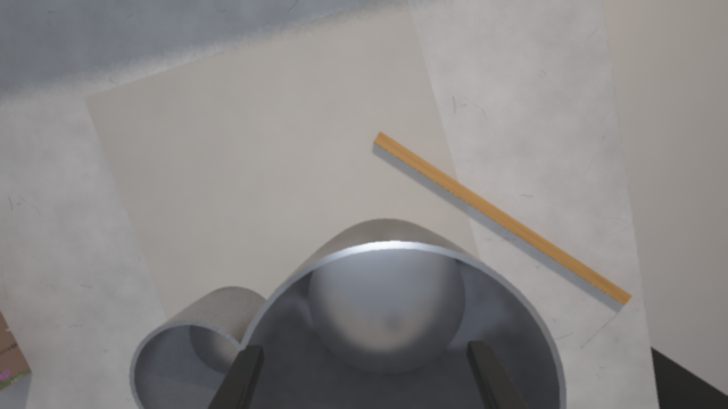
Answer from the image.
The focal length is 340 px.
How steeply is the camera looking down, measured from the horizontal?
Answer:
approx. 84°
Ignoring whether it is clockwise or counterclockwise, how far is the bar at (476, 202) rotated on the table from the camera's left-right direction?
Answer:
approx. 33°
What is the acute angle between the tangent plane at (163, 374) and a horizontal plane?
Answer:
approx. 89°
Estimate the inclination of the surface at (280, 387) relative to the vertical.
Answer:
approx. 3°
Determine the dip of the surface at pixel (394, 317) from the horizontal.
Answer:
approx. 0°
